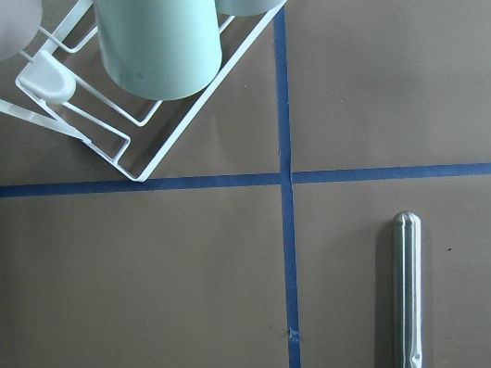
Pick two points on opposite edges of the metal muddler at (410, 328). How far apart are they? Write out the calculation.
Physical span ≈ 2.1 cm
Endpoints: (395, 328), (421, 328)
Apparent span = 421 − 395 = 26 px
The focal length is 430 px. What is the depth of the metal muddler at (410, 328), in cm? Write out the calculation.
Depth = focal length × physical span ÷ apparent span = 430 × 2.1 ÷ 26 = 34.7 cm
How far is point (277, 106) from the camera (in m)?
0.360
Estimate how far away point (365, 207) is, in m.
0.363
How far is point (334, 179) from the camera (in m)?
0.363
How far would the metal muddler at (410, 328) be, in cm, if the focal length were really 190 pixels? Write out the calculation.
Depth = focal length × physical span ÷ apparent span = 190 × 2.1 ÷ 26 = 15.3 cm
